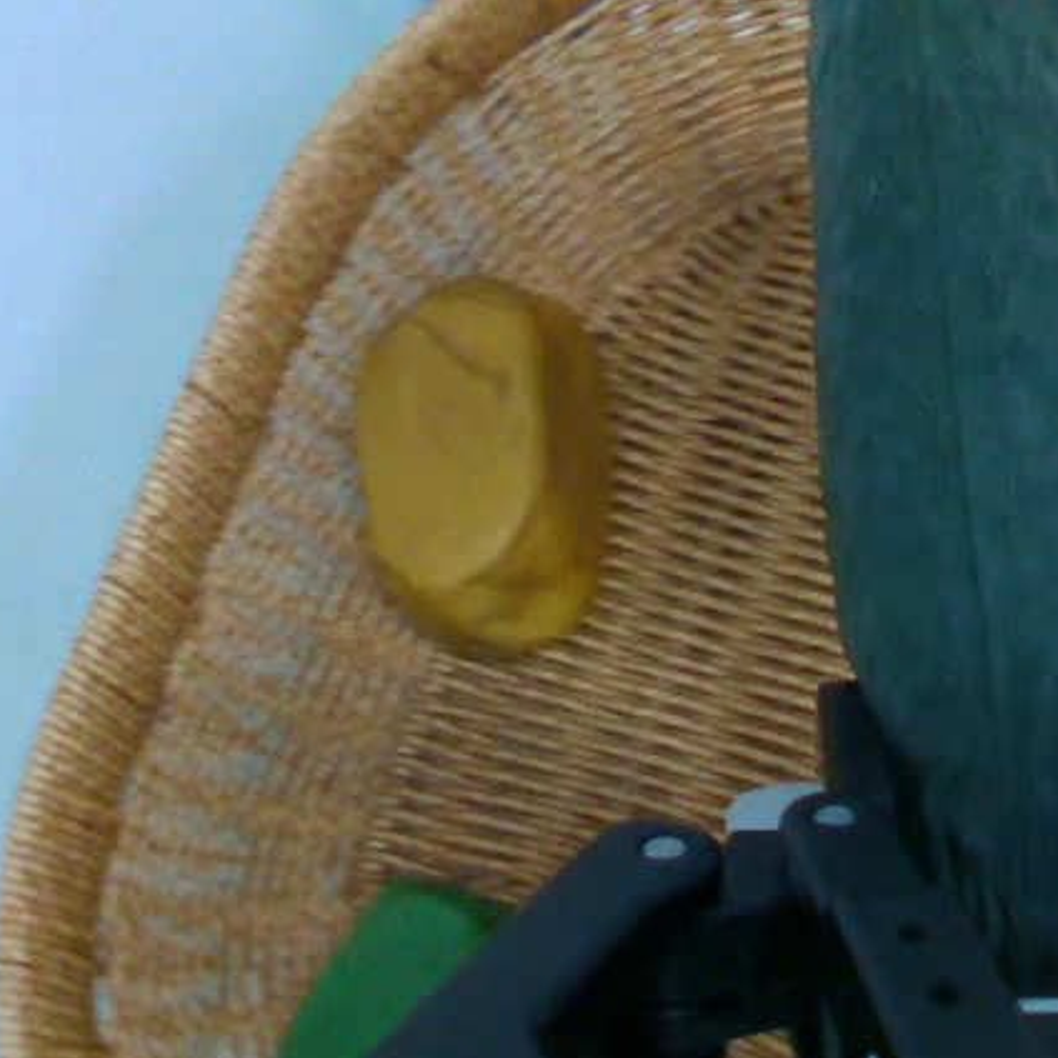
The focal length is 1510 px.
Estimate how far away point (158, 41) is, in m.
0.44
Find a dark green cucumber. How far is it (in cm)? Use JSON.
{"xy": [964, 473], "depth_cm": 17.2}
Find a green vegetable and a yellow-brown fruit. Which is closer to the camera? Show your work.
Green vegetable: at (376, 999), depth ≈ 28.5 cm
Yellow-brown fruit: at (483, 461), depth ≈ 33.0 cm
Compare the depths: 28.5 < 33.0
Closer: green vegetable
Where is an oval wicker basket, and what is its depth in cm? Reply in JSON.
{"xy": [241, 371], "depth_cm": 34.0}
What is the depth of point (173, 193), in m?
0.43
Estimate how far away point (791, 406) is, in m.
0.38
